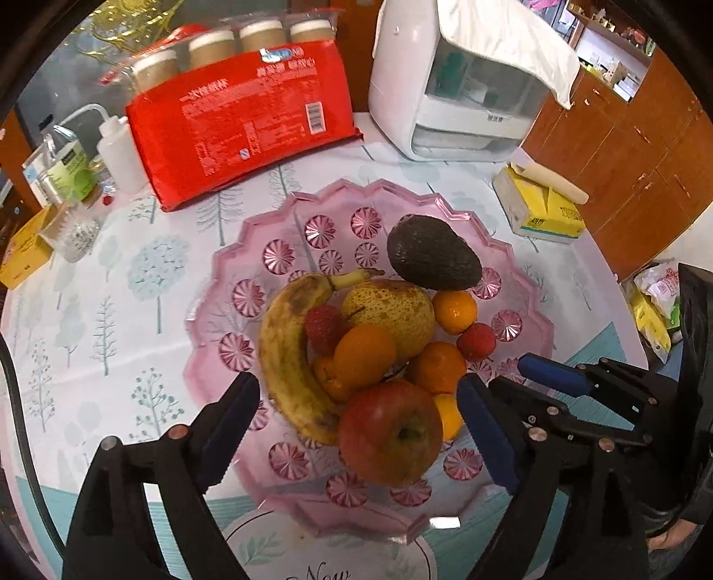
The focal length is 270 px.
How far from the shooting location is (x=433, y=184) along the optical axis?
0.343 m

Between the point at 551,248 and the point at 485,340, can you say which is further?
the point at 551,248

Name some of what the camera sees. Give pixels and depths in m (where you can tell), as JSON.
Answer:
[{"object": "apple", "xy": [391, 432], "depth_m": 0.132}, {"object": "tree-print tablecloth", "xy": [89, 321]}]

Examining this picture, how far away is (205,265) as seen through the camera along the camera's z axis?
25.5cm

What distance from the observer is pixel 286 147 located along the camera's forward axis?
0.295 metres

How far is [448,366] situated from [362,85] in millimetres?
459

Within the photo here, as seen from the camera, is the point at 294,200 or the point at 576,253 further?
the point at 576,253

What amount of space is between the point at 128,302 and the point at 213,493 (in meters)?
0.215

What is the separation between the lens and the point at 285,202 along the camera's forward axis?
0.211 metres

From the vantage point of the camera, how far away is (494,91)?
0.256 metres

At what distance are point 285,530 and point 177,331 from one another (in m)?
0.204

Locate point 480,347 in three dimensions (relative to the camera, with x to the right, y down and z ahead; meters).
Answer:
(0.098, 0.035, 0.197)

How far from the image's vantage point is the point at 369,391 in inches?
5.99

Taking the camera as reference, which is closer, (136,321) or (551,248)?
(136,321)

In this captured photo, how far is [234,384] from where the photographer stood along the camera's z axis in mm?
97

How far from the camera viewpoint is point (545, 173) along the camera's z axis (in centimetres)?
27.1

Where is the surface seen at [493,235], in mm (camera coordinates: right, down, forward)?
(179, -86, 317)

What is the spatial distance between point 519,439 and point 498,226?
12.96 inches
